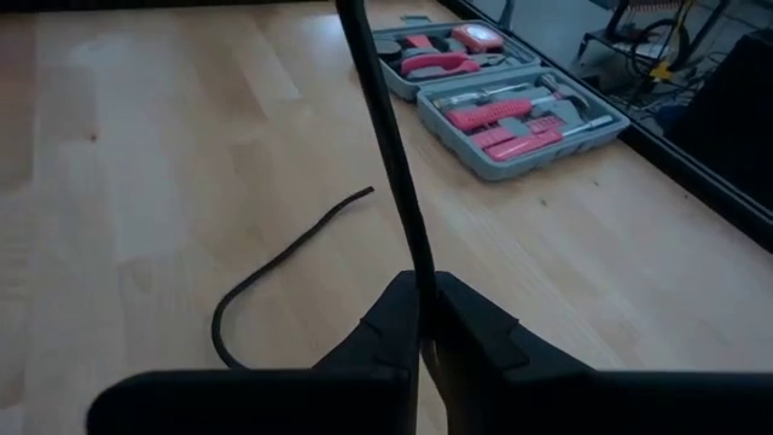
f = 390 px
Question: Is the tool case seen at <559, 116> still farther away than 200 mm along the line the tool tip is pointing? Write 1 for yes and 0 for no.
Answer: 1

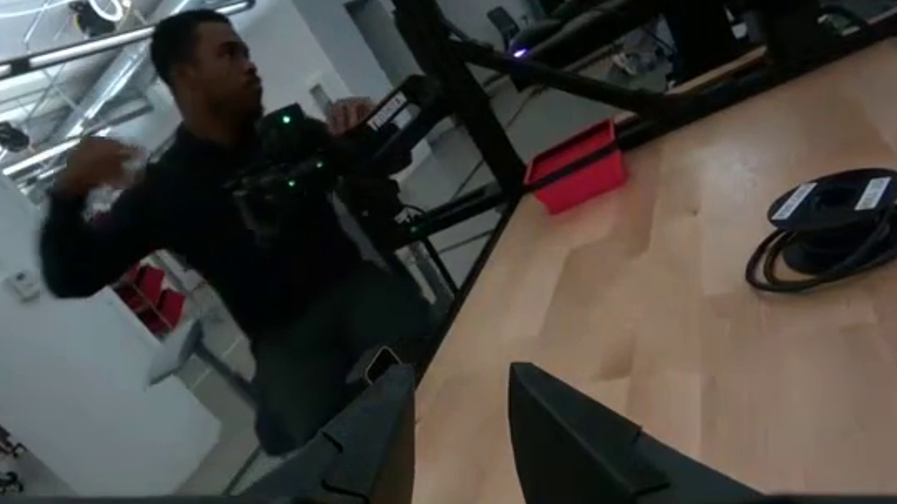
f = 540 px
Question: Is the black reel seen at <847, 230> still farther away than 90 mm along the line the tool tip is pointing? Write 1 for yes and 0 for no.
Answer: 1

